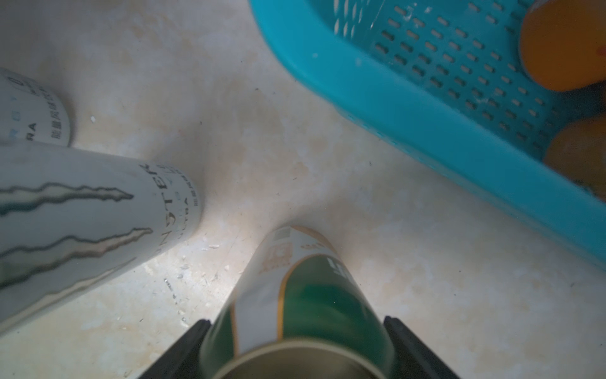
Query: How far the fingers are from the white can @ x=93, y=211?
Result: 8.8cm
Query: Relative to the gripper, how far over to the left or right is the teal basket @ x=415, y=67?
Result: right by 8.2cm
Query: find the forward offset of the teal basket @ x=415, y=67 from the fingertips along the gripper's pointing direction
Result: 11.4cm
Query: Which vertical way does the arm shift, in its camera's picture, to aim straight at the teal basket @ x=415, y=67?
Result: up
